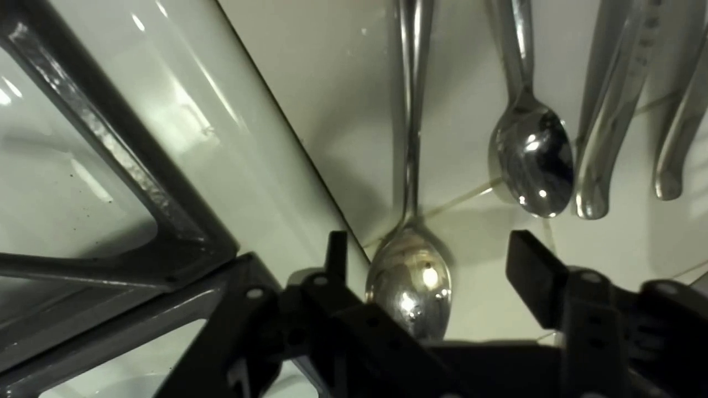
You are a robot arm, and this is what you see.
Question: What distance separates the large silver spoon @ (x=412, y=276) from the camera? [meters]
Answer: about 0.169 m

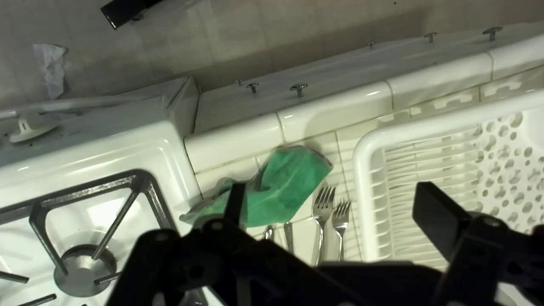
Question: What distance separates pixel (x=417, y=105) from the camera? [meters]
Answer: about 0.433 m

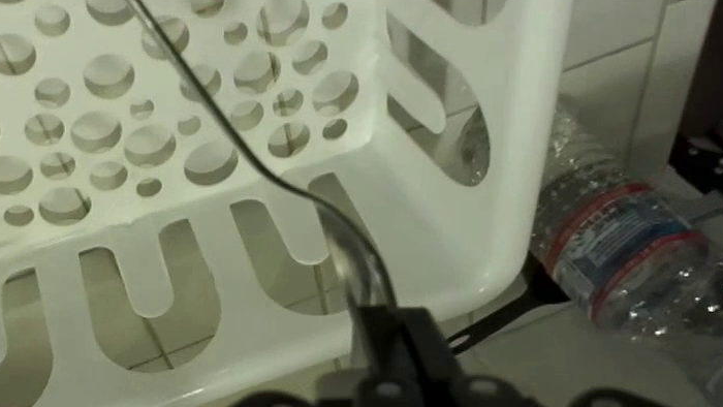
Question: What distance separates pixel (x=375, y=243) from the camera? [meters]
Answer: about 0.377 m

